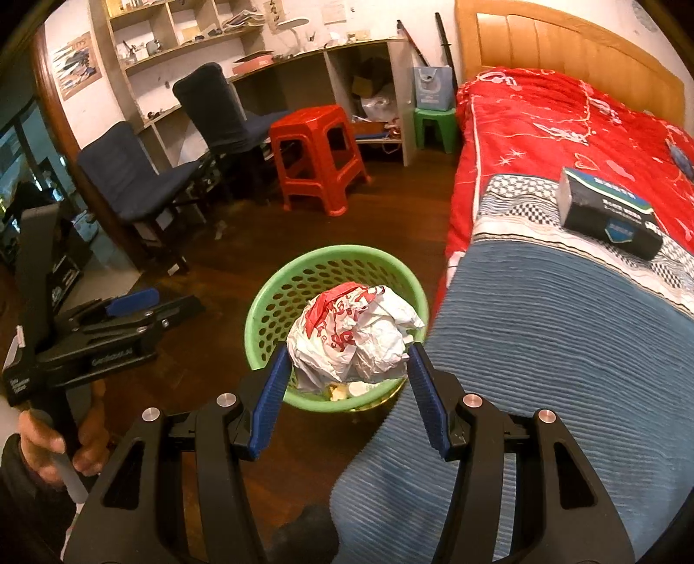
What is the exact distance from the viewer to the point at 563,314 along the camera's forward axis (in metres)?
0.181

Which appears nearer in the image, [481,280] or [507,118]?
[481,280]

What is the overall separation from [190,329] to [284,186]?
796mm

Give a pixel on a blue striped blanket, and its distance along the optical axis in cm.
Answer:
[541,347], 17.3 cm

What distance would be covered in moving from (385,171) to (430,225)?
0.538 metres

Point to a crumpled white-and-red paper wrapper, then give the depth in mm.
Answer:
(355, 334), 107 mm

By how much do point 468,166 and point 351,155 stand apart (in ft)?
2.891

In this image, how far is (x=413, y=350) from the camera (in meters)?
0.106

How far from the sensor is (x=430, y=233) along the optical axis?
3.360 ft

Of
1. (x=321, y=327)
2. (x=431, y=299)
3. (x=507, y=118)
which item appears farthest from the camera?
(x=431, y=299)

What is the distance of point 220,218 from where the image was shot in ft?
4.664

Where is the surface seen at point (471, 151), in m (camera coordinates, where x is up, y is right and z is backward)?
(0.286, 0.273, -0.501)

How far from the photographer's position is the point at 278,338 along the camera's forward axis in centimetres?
44.7

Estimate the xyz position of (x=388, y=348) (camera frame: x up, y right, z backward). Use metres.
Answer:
(-0.028, 0.016, -0.108)

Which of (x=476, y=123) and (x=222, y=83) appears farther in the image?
(x=222, y=83)

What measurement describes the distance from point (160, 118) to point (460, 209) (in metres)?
1.581

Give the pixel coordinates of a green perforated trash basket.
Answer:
(264,313)

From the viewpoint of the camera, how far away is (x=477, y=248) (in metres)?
0.296

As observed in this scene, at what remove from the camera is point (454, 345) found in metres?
0.221

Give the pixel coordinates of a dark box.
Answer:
(607, 208)

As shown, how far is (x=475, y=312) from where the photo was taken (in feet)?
0.765
